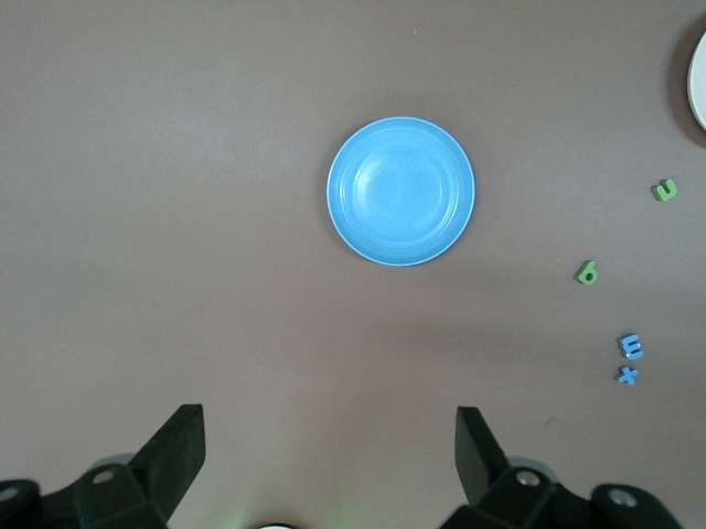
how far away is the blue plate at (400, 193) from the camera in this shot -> 59.7 cm
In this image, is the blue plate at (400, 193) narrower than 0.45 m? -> Yes
